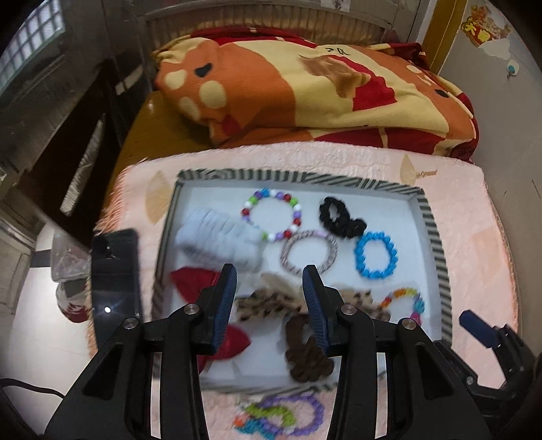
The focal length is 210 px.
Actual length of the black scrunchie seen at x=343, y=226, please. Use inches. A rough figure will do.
2

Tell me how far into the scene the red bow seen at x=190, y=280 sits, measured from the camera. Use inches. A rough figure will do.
7

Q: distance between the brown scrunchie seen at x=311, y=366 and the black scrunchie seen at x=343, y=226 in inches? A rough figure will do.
6

